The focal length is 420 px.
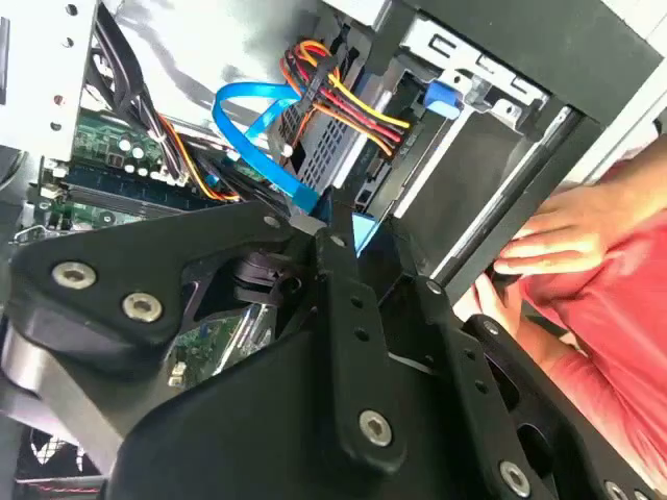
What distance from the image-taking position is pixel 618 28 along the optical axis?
0.555 feet

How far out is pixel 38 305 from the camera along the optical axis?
0.199 ft

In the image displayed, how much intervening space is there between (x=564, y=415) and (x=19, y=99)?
0.20 metres

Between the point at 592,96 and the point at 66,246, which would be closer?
the point at 66,246

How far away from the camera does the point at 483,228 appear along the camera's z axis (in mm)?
241

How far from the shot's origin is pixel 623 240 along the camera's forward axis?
0.48 meters

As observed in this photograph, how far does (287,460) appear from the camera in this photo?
0.196 feet

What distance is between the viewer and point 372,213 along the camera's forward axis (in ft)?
0.73

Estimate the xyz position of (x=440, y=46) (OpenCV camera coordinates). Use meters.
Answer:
(0.042, -0.077, 0.157)

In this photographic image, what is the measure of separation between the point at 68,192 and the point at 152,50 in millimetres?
120

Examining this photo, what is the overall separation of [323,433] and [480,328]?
69 mm

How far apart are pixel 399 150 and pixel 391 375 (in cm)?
14.8

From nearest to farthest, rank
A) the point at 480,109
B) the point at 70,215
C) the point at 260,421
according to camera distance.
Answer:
the point at 260,421 < the point at 480,109 < the point at 70,215

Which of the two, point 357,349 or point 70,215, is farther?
point 70,215

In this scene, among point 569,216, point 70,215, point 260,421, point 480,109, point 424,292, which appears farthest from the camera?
point 569,216

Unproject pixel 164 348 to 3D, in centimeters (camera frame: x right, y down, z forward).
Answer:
(-2.7, 1.6, 6.6)

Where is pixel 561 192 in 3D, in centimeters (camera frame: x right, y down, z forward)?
(25.6, -6.2, 45.7)

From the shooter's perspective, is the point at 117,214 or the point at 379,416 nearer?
the point at 379,416

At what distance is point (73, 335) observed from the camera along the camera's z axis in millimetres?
62

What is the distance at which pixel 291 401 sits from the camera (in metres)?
0.07

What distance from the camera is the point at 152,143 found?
1.021 ft

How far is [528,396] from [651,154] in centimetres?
46.4

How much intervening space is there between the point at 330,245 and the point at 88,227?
294mm
